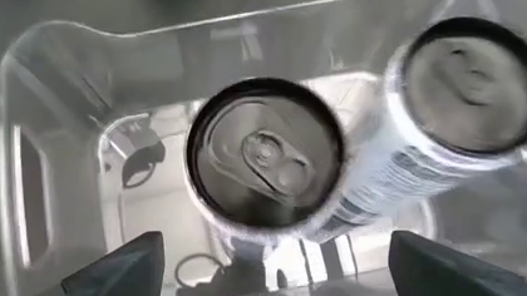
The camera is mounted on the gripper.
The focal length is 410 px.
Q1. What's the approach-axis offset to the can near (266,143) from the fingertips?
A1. Around 4.4 cm forward.

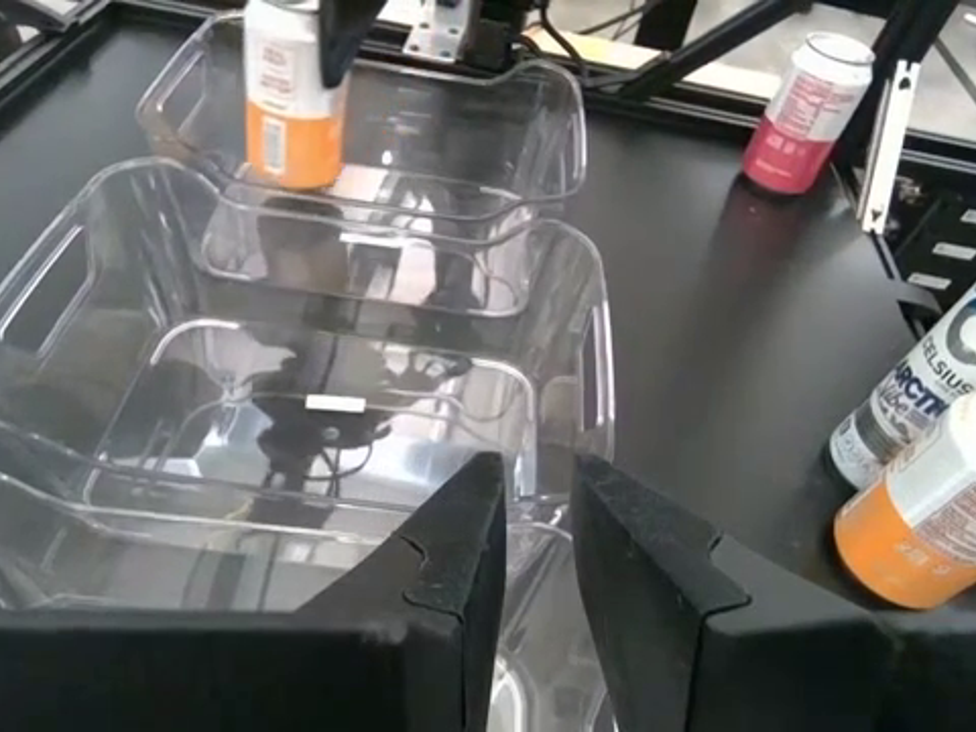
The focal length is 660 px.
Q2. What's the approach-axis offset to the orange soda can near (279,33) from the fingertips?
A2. Around 32.8 cm forward.

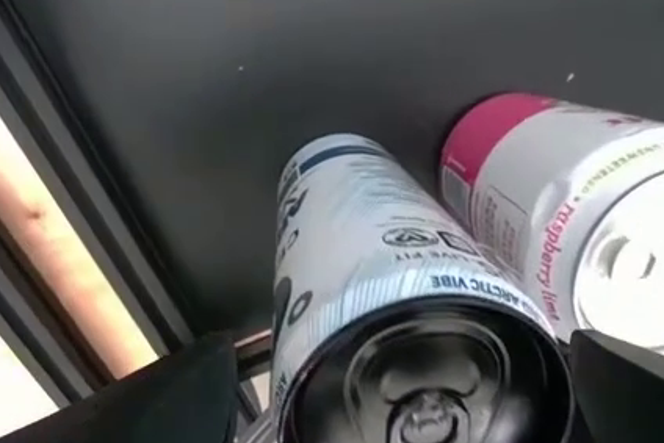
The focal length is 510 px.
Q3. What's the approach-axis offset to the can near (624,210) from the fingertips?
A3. Around 1.9 cm forward.

